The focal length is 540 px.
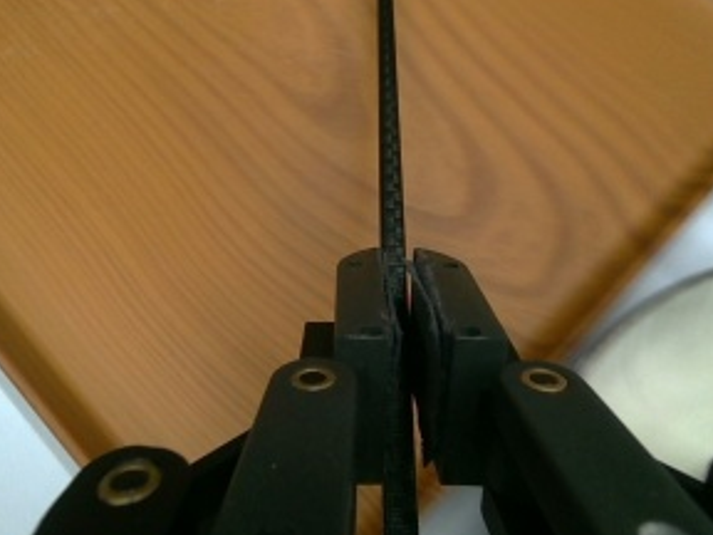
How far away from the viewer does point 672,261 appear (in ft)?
0.557

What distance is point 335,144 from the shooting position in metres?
0.168

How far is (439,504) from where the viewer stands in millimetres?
142

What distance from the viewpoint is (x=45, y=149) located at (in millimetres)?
160

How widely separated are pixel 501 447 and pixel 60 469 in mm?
119

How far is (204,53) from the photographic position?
0.174 meters

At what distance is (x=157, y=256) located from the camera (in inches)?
6.06

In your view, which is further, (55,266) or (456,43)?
(456,43)

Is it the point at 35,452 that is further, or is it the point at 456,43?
the point at 456,43

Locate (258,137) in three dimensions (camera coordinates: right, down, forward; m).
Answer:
(-0.030, -0.040, 0.167)

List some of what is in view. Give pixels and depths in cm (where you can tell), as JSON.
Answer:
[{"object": "tray", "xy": [137, 164], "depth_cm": 16.1}, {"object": "chopstick", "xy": [392, 115]}]

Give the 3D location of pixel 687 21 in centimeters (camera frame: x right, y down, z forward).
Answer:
(11.8, -8.8, 19.4)

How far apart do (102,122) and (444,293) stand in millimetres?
128

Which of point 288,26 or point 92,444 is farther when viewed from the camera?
point 288,26

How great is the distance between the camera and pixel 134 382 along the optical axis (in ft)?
0.472

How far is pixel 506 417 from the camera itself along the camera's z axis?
0.226 feet

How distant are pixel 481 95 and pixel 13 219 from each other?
5.83 inches

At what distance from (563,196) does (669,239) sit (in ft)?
0.108
